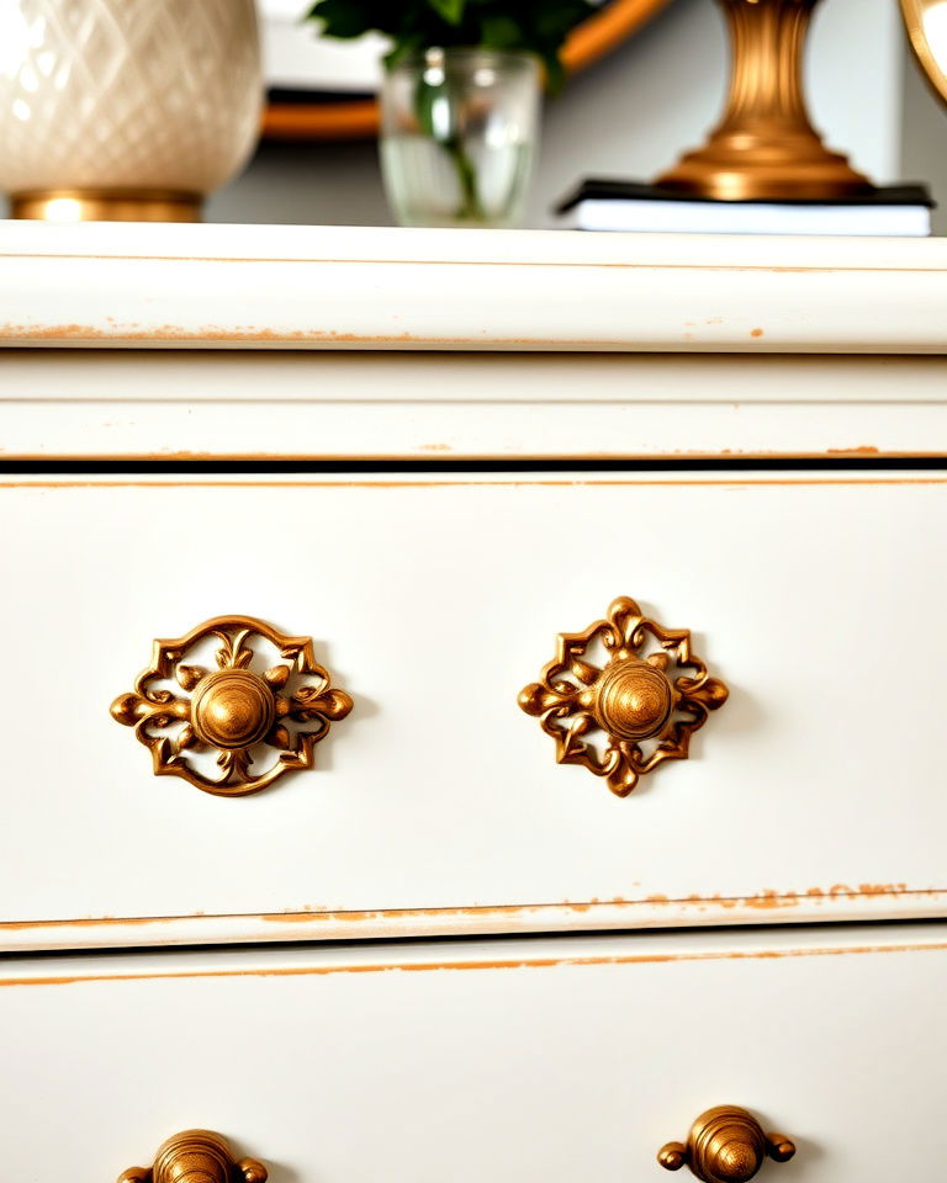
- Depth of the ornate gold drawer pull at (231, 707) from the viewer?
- About 770 mm
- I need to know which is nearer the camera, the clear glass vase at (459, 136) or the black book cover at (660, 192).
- The black book cover
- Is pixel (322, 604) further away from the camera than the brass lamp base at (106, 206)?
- No
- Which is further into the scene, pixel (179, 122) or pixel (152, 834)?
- Pixel (179, 122)
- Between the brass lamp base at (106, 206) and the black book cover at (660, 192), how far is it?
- About 294 mm
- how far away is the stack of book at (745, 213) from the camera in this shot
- About 930 mm
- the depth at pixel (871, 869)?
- About 837 mm
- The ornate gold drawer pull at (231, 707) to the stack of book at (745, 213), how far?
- About 388 mm
